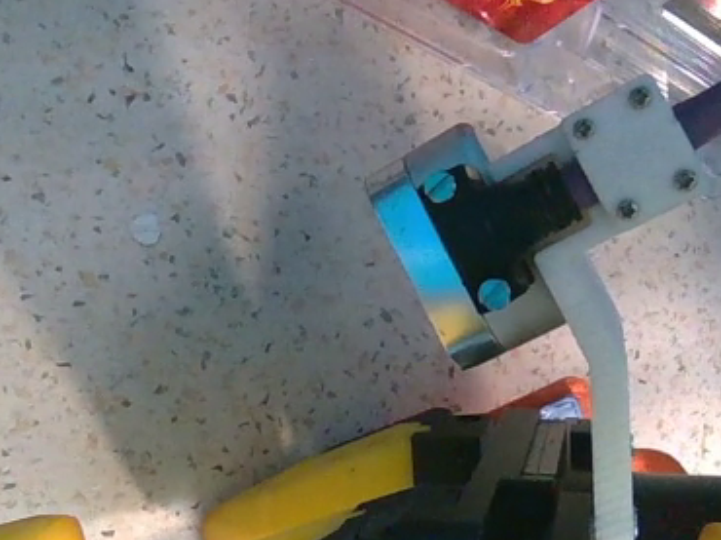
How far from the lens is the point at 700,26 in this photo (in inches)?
9.49

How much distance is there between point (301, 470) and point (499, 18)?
0.472 feet

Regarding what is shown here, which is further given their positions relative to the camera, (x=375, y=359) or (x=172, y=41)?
(x=375, y=359)

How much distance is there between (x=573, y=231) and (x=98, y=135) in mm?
119

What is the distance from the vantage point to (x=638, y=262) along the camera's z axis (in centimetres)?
26.8

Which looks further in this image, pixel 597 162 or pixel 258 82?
pixel 258 82

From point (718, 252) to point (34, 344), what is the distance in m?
0.241

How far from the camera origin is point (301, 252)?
0.689ft

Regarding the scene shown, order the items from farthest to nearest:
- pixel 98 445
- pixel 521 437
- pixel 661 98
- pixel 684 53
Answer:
pixel 684 53 → pixel 98 445 → pixel 521 437 → pixel 661 98

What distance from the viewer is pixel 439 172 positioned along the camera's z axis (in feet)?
0.418

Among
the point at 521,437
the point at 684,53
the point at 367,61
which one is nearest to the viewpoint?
the point at 521,437

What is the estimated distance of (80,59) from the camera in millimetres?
183

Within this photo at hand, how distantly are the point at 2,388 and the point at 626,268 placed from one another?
0.657 feet

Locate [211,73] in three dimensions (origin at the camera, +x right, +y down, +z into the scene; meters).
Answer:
(-0.038, -0.051, 0.197)

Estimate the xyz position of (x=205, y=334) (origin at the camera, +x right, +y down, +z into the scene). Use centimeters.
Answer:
(-4.0, 1.7, 19.9)

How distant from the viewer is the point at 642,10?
220 mm

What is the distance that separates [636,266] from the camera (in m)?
0.268

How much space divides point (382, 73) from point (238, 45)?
0.043m

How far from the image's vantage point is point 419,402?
22.9 cm

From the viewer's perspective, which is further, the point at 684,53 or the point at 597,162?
the point at 684,53

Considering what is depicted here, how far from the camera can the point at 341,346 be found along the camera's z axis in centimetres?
21.7

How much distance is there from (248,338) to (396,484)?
0.056 metres

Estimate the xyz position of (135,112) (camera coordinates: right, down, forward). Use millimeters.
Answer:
(-56, -39, 189)
